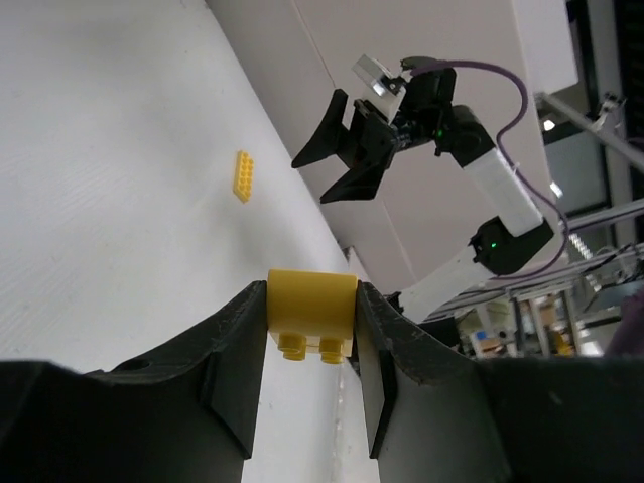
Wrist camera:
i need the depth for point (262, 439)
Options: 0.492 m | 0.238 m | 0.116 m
0.492 m
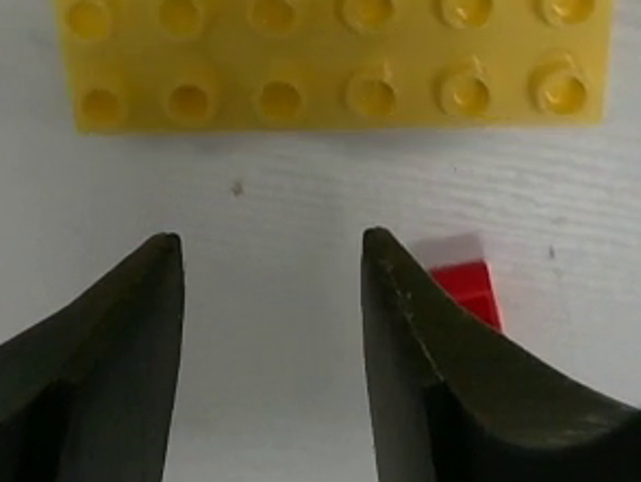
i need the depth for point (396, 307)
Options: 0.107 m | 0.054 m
0.107 m
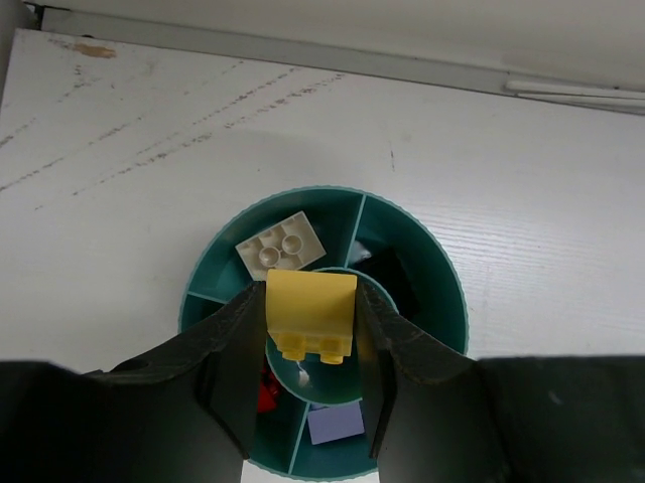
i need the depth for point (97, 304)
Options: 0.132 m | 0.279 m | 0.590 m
0.279 m
